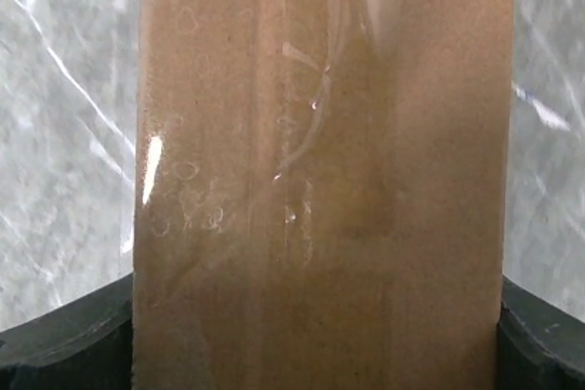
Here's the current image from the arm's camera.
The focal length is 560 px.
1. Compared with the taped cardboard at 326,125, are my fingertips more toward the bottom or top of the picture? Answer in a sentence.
The fingertips are closer to the bottom edge than the taped cardboard at 326,125.
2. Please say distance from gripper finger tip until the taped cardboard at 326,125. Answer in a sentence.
The distance from the fingertips to the taped cardboard at 326,125 is 2 inches.
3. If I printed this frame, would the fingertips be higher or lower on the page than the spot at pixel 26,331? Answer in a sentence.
The fingertips are higher in the frame.
